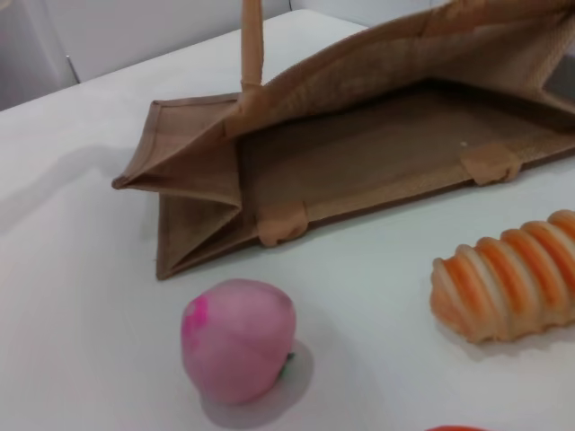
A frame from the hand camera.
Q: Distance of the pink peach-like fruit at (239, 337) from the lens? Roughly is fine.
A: 24 centimetres
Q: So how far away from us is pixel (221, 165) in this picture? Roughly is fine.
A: 39 centimetres
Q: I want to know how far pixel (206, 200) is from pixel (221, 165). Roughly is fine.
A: 3 centimetres
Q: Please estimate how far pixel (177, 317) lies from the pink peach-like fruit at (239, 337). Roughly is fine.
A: 9 centimetres
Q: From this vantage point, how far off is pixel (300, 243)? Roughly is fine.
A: 36 centimetres
